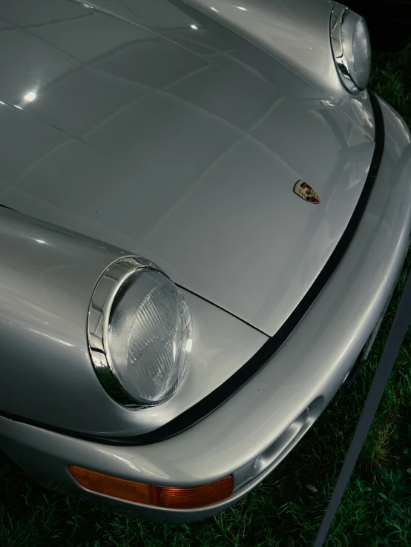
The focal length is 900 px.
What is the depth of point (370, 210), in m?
1.604
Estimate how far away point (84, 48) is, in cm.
169.0
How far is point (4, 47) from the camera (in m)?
1.648
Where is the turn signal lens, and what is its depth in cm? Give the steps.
Position in the image: (153, 491)
Endpoints: (73, 476), (228, 496)
Span in the image = sqrt((228 - 73)**2 + (496 - 476)**2) = 156 px
Actual span ~ 23.5 cm
Depth = focal length * actual span / span in the image = 900 * 23.5 / 156 = 135.6 cm
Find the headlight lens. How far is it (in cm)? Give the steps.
Position in the image: (139, 334)
Endpoints: (130, 259), (147, 404)
Span in the image = sqrt((147 - 130)**2 + (404 - 259)**2) = 146 px
Actual span ~ 20.6 cm
Depth = focal length * actual span / span in the image = 900 * 20.6 / 146 = 127.0 cm
